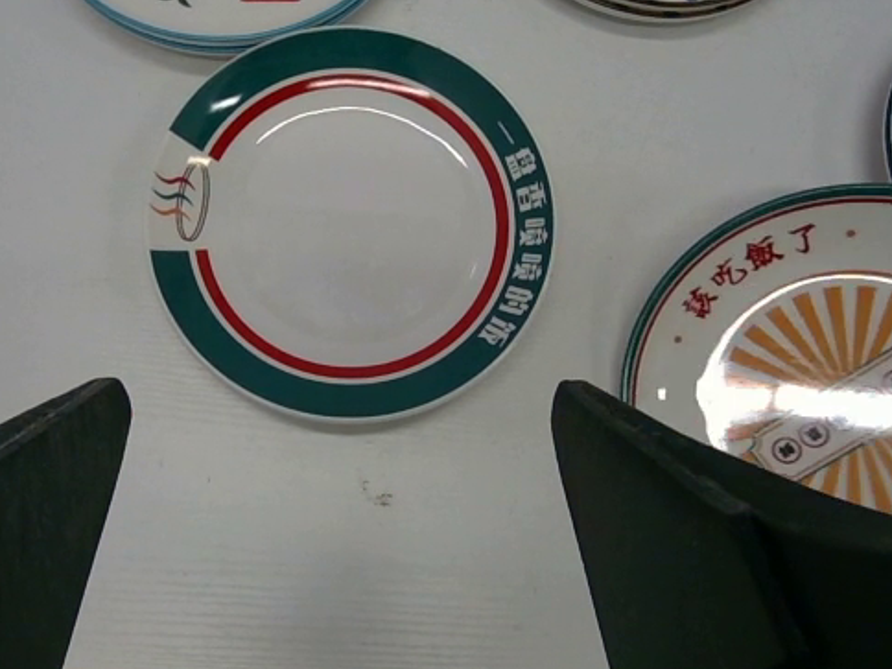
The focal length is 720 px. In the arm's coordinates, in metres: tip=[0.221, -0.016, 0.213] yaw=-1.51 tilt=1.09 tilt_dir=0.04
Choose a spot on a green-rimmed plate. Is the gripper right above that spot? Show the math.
Green-rimmed plate: pixel (347, 218)
Spot straight below the gripper: (338, 434)
Offset right in the image ≈ 0.003 m
Offset up in the image ≈ 0.109 m
Image right, in the arm's axes = (cos(yaw), sin(yaw)) = (cos(-1.51), sin(-1.51)) = (0.061, -0.998)
Image up, in the arm's axes = (-sin(yaw), cos(yaw)) = (0.998, 0.061)
Move = offset right × image right + offset up × image up = 0.003 × (0.061, -0.998) + 0.109 × (0.998, 0.061) = (0.109, 0.004) m
New position = tip + move = (0.221, -0.016) + (0.109, 0.004) = (0.330, -0.012) m
Distance to move = √(0.109² + 0.004²) = 0.109 m
Lined up (within 0.02 m)? 0.109 ≥ 0.02, so no
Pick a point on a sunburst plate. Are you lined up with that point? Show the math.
Sunburst plate: pixel (835, 352)
Spot straight below the gripper: (338, 434)
Offset right in the image ≈ 0.240 m
Offset up in the image ≈ 0.040 m
Image right, in the arm's axes = (cos(yaw), sin(yaw)) = (cos(-1.51), sin(-1.51)) = (0.061, -0.998)
Image up, in the arm's axes = (-sin(yaw), cos(yaw)) = (0.998, 0.061)
Move = offset right × image right + offset up × image up = 0.240 × (0.061, -0.998) + 0.040 × (0.998, 0.061) = (0.055, -0.237) m
New position = tip + move = (0.221, -0.016) + (0.055, -0.237) = (0.276, -0.253) m
Distance to move = √(0.055² + (-0.237)²) = 0.243 m
Lined up (within 0.02 m)? 0.243 ≥ 0.02, so no
